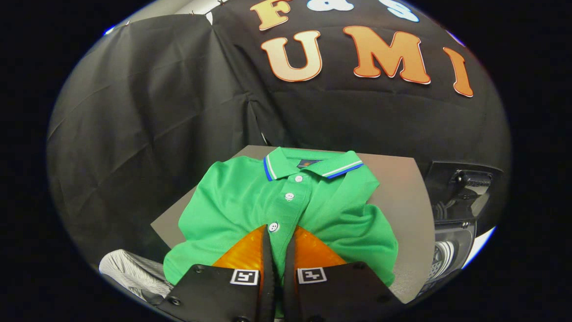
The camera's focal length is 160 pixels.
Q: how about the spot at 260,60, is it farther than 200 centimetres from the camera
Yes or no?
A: no
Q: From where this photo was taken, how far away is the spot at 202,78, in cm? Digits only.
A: 75.3
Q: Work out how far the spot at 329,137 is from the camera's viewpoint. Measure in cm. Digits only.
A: 92.6
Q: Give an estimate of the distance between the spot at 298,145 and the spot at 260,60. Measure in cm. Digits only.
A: 70.5
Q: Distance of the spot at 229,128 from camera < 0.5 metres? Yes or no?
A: no
